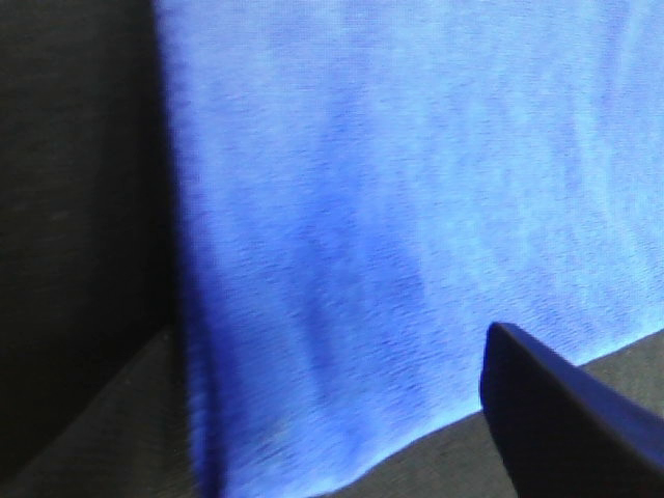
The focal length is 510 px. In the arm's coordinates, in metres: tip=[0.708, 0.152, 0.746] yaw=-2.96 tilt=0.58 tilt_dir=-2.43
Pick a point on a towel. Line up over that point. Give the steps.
Towel: at (416, 208)
Spot straight below the gripper: (304, 345)
Error right in the picture ≈ 0.042 m
Error up in the picture ≈ 0.035 m
Picture right, in the arm's axes = (cos(yaw), sin(yaw)) = (cos(-2.96), sin(-2.96)) = (-0.984, -0.181)
Picture up, in the arm's axes = (-sin(yaw), cos(yaw)) = (0.181, -0.984)
Move = error right × picture right + error up × picture up = 0.042 × (-0.984, -0.181) + 0.035 × (0.181, -0.984) = (-0.035, -0.042) m
New position = tip + move = (0.708, 0.152) + (-0.035, -0.042) = (0.673, 0.110) m
Length of the move = √((-0.035)² + (-0.042)²) = 0.055 m
Lined up before moving (within 0.02 m)? 0.055 ≥ 0.02, so no
